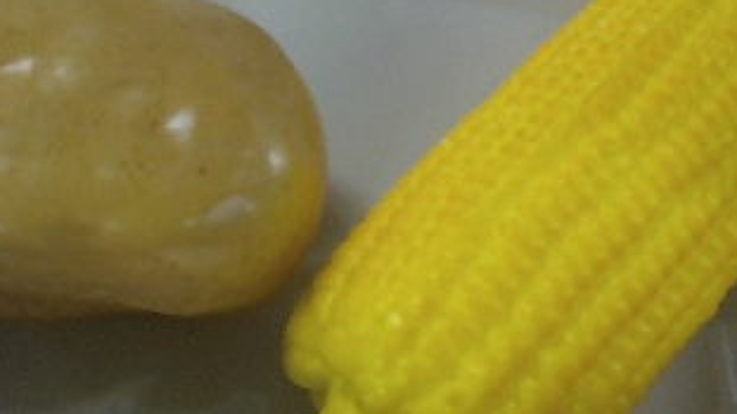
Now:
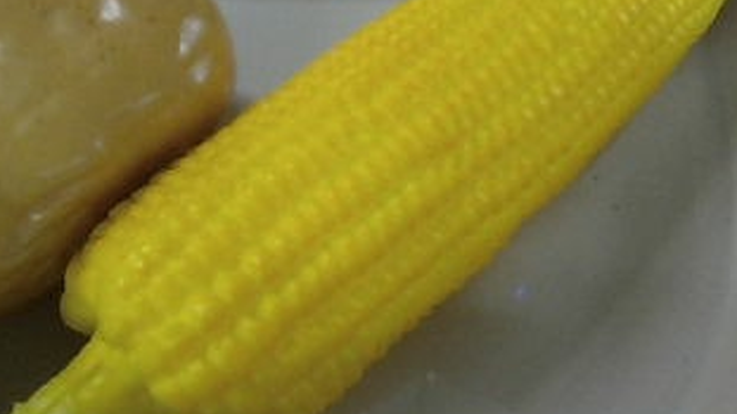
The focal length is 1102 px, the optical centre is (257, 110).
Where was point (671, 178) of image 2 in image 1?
out of view
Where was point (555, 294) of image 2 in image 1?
hidden
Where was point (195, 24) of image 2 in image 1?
moved
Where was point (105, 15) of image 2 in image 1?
moved
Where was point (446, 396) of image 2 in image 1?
hidden
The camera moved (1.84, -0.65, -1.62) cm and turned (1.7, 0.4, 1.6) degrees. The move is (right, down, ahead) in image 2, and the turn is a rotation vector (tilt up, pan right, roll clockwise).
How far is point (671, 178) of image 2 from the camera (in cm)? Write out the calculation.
Match in image 1: out of view, so can't triangulate
Depth by eye ≈ 24.0 cm
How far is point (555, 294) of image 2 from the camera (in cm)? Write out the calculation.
Match in image 1: hidden, so can't triangulate
Depth by eye ≈ 22.6 cm
